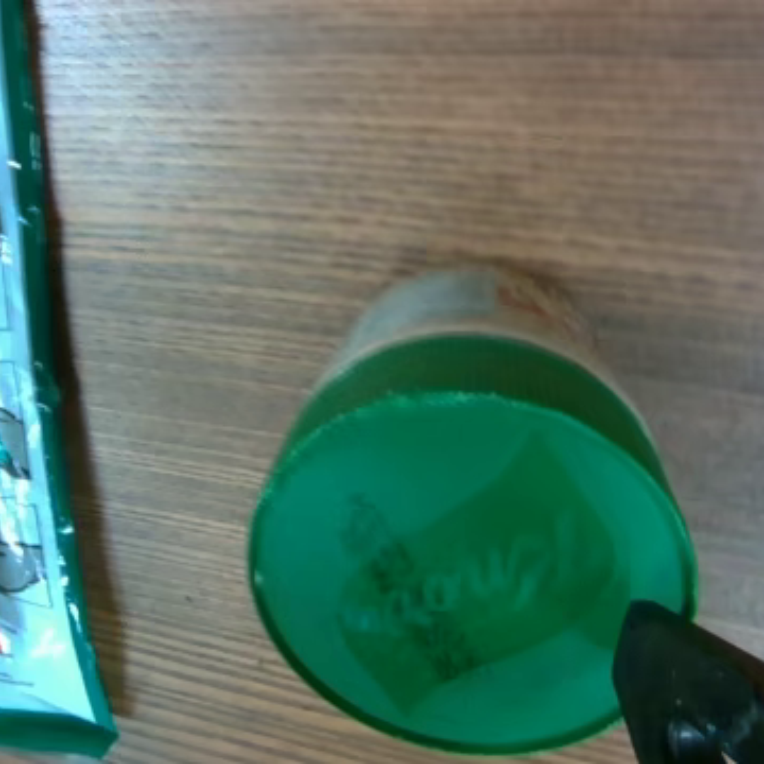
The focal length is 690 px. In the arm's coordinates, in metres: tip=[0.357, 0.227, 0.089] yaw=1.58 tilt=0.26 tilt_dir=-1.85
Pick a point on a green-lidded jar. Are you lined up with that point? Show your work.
Green-lidded jar: pixel (467, 531)
Where the gripper would land: (302, 581)
Gap right in the image ~ 0.024 m
Gap up in the image ~ 0.013 m
Image right, in the arm's axes = (cos(yaw), sin(yaw)) = (cos(1.58), sin(1.58)) = (-0.009, 1.000)
Image up, in the arm's axes = (-sin(yaw), cos(yaw)) = (-1.000, -0.009)
Move = gap right * image right + gap up * image up = 0.024 * (-0.009, 1.000) + 0.013 * (-1.000, -0.009) = (-0.013, 0.024) m
New position = tip + move = (0.357, 0.227) + (-0.013, 0.024) = (0.344, 0.251) m
Length of the move = sqrt((-0.013)**2 + 0.024**2) = 0.027 m
Lined up (within 0.02 m)? 0.027 >= 0.02, so no
